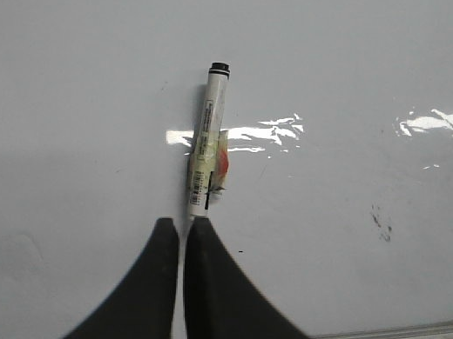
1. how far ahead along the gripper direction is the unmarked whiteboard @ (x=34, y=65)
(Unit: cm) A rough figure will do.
22 cm forward.
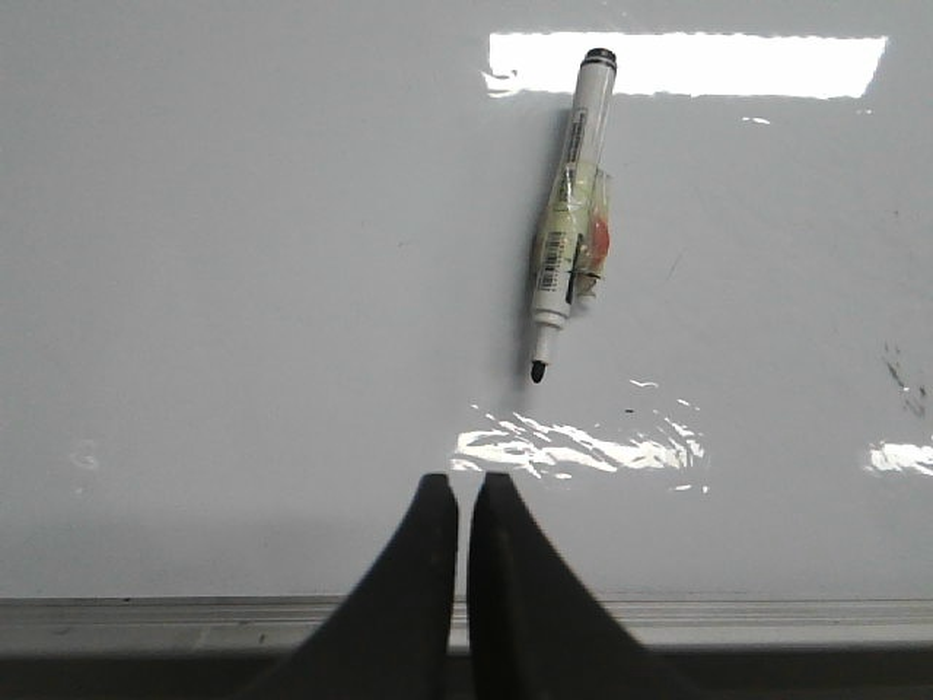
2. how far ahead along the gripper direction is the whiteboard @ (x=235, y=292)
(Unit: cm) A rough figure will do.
17 cm forward.
